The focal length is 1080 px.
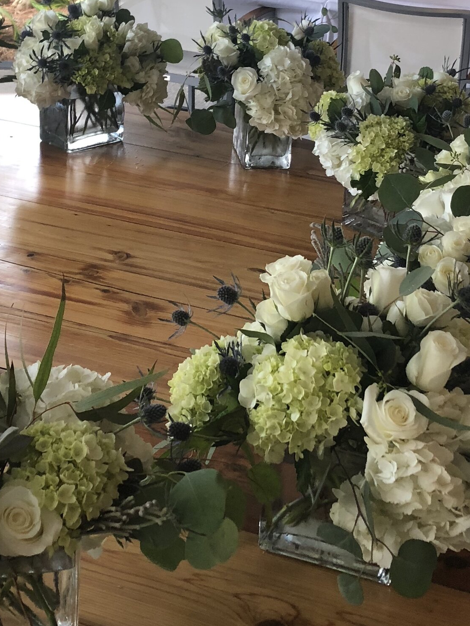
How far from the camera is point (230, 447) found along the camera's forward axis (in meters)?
1.33

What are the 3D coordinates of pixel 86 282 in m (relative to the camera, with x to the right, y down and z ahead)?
(-0.23, -0.05, 1.68)

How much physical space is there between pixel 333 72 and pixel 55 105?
0.56 m

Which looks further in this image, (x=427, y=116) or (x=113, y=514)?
(x=427, y=116)

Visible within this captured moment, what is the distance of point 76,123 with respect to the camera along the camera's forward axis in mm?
2168

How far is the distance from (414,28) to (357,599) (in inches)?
114

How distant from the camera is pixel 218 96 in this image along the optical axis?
209 cm

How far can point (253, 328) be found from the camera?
3.56 ft

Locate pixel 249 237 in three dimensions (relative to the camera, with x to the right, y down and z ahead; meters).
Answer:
(0.03, -0.13, 1.86)

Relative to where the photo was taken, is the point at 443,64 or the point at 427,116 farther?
the point at 443,64

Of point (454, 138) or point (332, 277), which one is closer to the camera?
point (332, 277)

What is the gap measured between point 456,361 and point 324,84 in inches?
47.9

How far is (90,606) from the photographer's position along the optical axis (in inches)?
43.6

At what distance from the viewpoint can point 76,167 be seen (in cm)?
212

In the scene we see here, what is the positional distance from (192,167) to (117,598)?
3.89ft

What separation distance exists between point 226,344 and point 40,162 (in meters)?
1.16

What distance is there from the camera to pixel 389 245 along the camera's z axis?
1201 millimetres

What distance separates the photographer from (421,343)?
3.24 ft

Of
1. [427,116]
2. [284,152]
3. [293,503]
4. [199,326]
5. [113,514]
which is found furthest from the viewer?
[284,152]

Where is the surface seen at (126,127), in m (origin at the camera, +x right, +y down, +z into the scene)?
(-0.24, -0.41, 2.35)

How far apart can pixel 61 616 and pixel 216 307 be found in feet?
2.33

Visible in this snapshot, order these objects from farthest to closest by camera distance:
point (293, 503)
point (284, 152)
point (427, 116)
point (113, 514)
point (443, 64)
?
point (443, 64) > point (284, 152) > point (427, 116) > point (293, 503) > point (113, 514)

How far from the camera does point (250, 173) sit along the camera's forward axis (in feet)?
7.04
